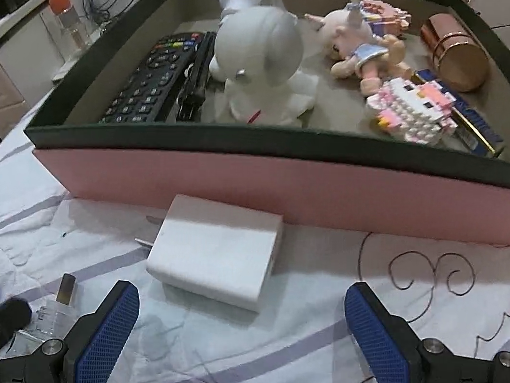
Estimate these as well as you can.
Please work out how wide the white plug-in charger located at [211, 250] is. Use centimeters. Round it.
5 centimeters
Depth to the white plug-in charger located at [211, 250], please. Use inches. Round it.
4 inches
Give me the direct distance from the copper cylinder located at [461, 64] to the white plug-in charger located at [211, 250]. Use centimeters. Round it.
21 centimeters
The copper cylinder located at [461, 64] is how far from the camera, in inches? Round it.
6 inches
